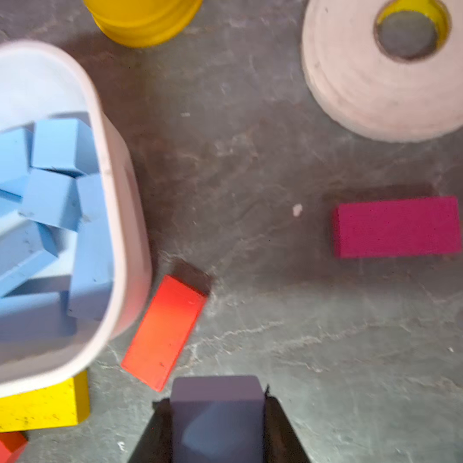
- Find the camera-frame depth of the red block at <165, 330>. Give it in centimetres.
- That's 17.6 centimetres.
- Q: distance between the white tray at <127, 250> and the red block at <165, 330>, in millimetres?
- 63 millimetres or so.
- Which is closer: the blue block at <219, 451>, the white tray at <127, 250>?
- The blue block is the nearer one.
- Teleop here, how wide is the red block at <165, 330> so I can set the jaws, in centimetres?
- The red block at <165, 330>: about 2.9 centimetres.
